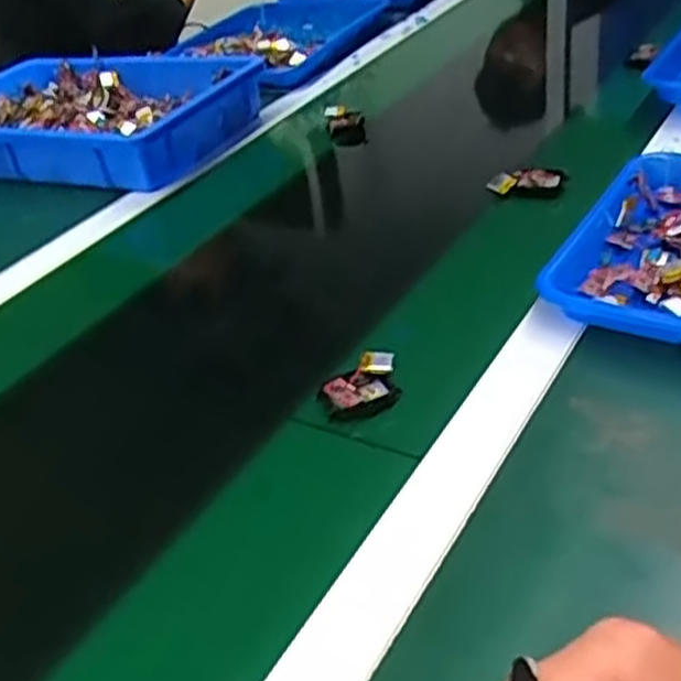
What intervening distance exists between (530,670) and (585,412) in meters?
0.244

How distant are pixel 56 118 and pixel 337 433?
0.638 meters

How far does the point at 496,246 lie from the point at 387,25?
578mm

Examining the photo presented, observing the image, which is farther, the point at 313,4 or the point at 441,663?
the point at 313,4

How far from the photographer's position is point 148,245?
0.900 metres

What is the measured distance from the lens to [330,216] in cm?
272.6

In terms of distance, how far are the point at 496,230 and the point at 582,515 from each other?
1.350 feet

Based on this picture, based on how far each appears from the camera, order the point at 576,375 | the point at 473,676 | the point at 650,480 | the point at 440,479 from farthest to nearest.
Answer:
the point at 440,479, the point at 576,375, the point at 650,480, the point at 473,676

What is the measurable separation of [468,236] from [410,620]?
49.1 centimetres

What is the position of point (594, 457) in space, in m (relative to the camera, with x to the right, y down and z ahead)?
(0.140, 0.065, 0.482)

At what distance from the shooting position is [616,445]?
489 millimetres

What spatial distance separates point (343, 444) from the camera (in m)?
0.522

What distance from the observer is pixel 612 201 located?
670 mm

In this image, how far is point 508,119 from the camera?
2.203 meters

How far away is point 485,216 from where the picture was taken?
2.625ft

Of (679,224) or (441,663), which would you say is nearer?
(441,663)

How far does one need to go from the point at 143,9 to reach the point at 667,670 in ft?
3.693

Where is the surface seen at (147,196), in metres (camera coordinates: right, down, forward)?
(-0.185, -0.138, 0.831)

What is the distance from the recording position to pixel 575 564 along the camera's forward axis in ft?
1.364

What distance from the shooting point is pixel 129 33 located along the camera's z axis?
1.193m

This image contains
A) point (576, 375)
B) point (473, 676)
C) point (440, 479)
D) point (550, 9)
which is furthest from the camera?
point (550, 9)

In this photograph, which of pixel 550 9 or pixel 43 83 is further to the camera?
pixel 550 9

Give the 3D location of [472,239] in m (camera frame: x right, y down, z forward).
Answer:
(0.125, -0.096, 0.830)
